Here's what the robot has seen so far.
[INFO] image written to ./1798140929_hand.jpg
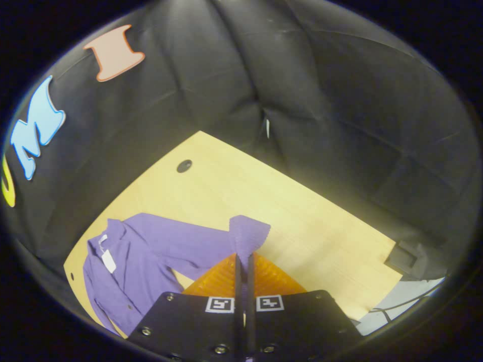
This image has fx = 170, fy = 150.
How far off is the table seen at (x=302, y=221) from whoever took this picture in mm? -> 258
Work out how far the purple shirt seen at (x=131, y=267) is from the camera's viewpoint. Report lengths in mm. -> 267
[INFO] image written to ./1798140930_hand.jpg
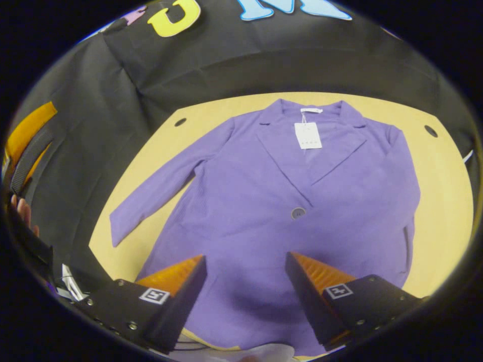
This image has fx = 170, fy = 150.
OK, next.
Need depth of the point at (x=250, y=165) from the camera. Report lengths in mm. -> 273
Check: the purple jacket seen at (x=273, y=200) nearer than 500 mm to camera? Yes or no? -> yes
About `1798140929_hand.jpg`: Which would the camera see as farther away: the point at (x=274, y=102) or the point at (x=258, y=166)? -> point at (x=274, y=102)
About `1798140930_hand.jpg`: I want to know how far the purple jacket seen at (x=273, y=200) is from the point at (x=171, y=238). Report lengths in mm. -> 171
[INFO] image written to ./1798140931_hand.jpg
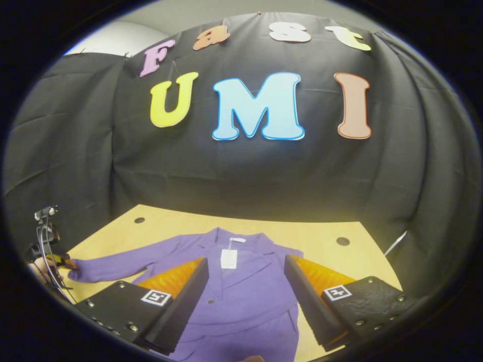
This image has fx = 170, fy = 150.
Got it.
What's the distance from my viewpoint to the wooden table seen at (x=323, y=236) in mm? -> 507
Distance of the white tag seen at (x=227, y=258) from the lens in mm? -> 416
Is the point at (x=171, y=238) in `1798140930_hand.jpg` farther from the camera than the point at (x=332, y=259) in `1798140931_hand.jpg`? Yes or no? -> no
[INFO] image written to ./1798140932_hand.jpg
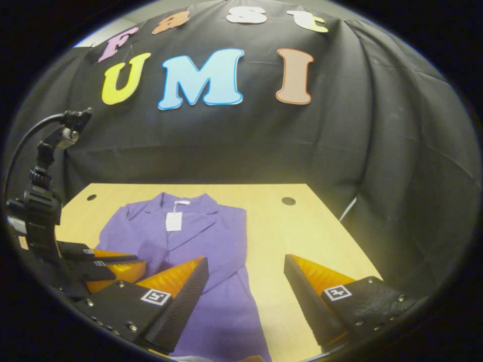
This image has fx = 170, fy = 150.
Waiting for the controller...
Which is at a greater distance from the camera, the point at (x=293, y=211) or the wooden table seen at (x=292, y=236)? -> point at (x=293, y=211)
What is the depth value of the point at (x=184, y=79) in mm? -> 494
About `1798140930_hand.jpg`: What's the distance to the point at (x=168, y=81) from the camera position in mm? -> 556
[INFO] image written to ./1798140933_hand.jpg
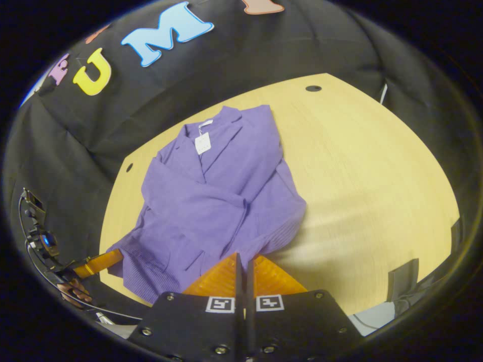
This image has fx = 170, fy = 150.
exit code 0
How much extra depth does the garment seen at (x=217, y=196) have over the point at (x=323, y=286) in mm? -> 113
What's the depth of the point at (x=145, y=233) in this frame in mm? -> 306
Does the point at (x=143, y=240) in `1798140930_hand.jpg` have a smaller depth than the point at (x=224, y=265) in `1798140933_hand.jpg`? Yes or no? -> no
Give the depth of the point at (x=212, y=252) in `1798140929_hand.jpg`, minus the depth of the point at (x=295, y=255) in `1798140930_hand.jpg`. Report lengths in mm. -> 141
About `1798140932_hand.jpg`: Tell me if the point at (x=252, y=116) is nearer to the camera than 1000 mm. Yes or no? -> yes
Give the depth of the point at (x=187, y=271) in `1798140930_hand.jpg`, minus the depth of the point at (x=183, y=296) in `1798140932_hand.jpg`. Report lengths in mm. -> 27
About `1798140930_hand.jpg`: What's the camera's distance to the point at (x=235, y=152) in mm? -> 311
